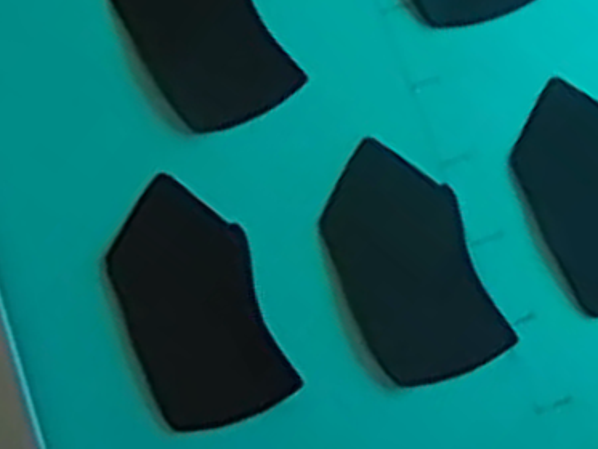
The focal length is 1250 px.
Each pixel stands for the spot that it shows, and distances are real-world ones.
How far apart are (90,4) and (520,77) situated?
25.7 cm

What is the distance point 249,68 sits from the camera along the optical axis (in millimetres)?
733

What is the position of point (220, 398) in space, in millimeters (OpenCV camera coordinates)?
(-43, 95, 676)

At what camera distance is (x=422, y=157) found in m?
0.724

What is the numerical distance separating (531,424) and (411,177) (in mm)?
151

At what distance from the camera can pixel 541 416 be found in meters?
0.686

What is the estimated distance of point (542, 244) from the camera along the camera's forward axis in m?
0.709

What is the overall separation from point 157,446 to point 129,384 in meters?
0.037

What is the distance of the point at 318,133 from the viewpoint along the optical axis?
72.4 centimetres

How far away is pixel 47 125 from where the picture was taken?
704mm

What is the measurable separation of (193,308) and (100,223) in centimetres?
7.1

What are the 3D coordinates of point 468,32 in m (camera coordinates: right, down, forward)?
(0.101, -0.114, 0.749)

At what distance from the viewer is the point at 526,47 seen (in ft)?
2.442

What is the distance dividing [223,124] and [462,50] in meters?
0.149

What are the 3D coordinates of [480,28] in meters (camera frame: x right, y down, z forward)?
(0.107, -0.116, 0.748)

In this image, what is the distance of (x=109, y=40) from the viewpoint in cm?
73.4

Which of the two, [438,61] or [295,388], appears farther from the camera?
[438,61]

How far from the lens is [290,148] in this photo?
0.721 meters

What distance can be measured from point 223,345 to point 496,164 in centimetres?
19.0
